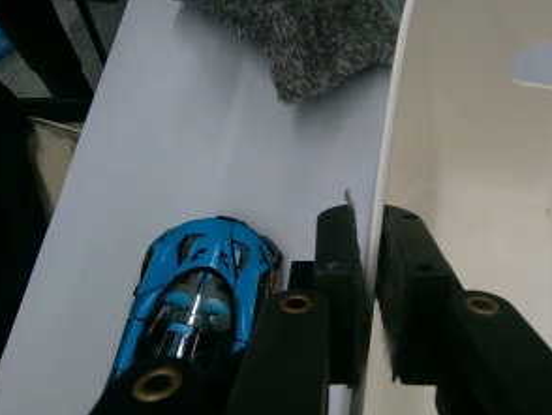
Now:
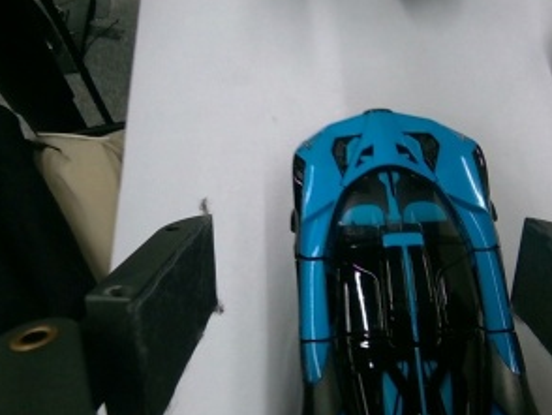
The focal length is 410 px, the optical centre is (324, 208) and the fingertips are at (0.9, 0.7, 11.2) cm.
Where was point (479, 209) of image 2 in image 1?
[250, 311]
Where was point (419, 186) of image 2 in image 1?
[221, 287]
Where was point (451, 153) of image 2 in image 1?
[251, 268]
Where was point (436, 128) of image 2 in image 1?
[255, 243]
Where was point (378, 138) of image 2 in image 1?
[213, 242]
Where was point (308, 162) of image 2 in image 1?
[156, 252]
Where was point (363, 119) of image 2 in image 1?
[213, 222]
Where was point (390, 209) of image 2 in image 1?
[196, 299]
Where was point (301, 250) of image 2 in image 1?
[133, 311]
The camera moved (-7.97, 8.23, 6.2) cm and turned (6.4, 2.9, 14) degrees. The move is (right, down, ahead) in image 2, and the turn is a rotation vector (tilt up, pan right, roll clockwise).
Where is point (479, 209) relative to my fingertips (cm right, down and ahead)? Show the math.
Same point in image 1: (250, 311)
Lens distortion: small
Without the rotation = (250, 311) rotated by (-6.4, -2.9, -14) degrees = (260, 380)
Parallax in x = 260 - 479 = -219 px
Pixels from centre = 260 - 324 = -64 px
Depth = (focal length · move right - pixels from centre · move ahead) / parallax = (410 · (-7.97) - (-64) · 6.2) / (-219) = (-3267.7 - (-396.8)) / (-219) = -2870.9 / (-219) = 13.1 cm
Right of the camera = (x - centre x) · depth / focal length = (479 - 324) · 13.1 / 410 = 5.0 cm
Down from the camera = (y - centre y) · depth / focal length = (209 - 208) · 13.1 / 410 = 0.0 cm
Offset = (right, down, depth) - fingertips = (5.0, 0.0, 13.1) - (0.9, 0.7, 11.2) = (4.1, -0.7, 1.9) cm
Between the fingers? no
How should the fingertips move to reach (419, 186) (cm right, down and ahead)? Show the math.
Same point in image 1: (221, 287)
Lens distortion: small
Without the rotation = (221, 287) rotated by (-6.4, -2.9, -14) degrees = (224, 363)
Parallax in x = 224 - 419 = -195 px
Pixels from centre = 224 - 324 = -100 px
Depth = (focal length · move right - pixels from centre · move ahead) / parallax = (410 · (-7.97) - (-100) · 6.2) / (-195) = (-3267.7 - (-620)) / (-195) = -2647.7 / (-195) = 13.6 cm
Right of the camera = (x - centre x) · depth / focal length = (419 - 324) · 13.6 / 410 = 3.2 cm
Down from the camera = (y - centre y) · depth / focal length = (186 - 208) · 13.6 / 410 = -0.7 cm
Offset = (right, down, depth) - fingertips = (3.2, -0.7, 13.6) - (0.9, 0.7, 11.2) = (2.3, -1.4, 2.4) cm
Between the fingers? no
